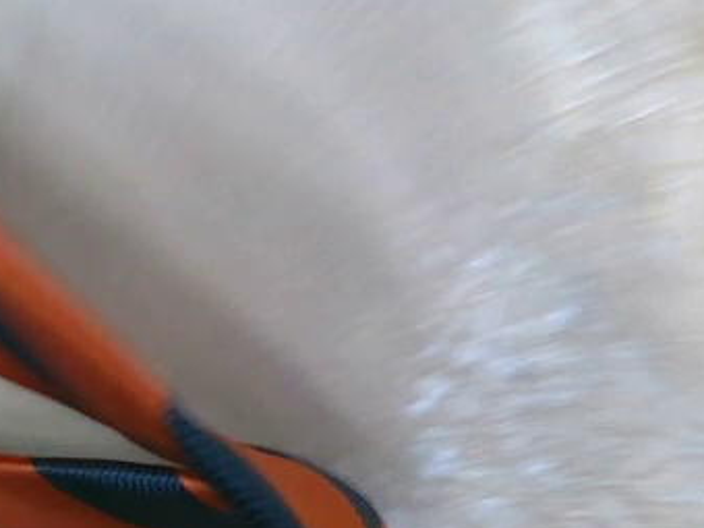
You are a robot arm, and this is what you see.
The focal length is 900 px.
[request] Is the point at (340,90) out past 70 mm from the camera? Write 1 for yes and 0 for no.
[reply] 1
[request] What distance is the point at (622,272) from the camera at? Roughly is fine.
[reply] Around 18 cm
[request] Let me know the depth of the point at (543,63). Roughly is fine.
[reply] Around 17 cm
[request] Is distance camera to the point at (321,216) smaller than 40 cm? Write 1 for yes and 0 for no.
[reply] 1
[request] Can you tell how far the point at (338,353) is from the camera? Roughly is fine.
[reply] Around 18 cm
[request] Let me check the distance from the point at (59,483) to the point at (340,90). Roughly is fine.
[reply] Around 9 cm
